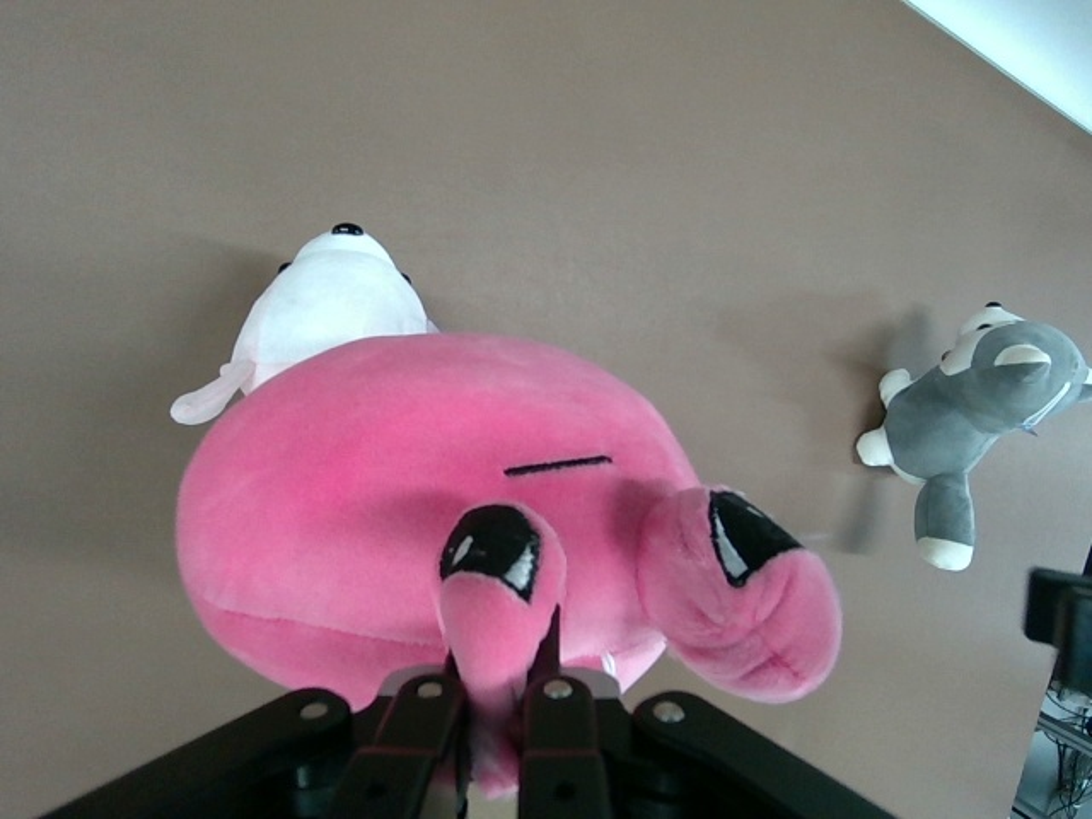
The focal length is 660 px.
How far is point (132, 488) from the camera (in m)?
0.44
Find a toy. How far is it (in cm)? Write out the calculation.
Pixel: (400, 507)
Edge pixels: (228, 413), (769, 700)
Size in the image = √((769 − 228)² + (700 − 413)²) = 612 px
True size ≈ 15.8 cm
Distance from the camera = focal length × true size / size in the image = 660 × 15.8 / 612 = 17.0 cm
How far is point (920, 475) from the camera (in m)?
0.68
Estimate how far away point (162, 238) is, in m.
0.42
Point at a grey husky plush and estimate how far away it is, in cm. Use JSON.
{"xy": [1014, 371], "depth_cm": 58.4}
